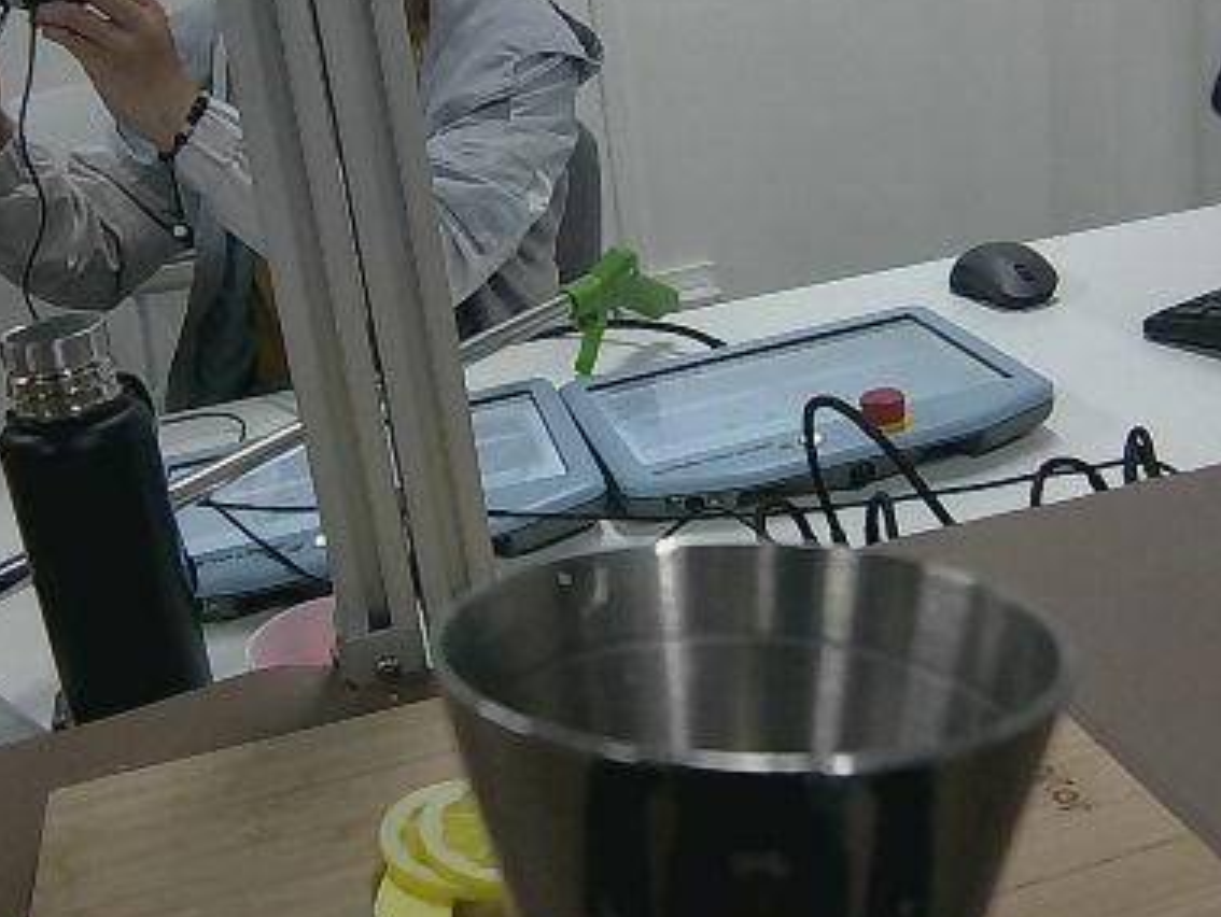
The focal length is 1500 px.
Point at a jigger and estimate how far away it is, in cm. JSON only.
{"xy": [751, 760], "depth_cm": 11.7}
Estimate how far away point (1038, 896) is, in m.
0.407
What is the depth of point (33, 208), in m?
1.321
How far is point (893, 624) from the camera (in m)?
0.165
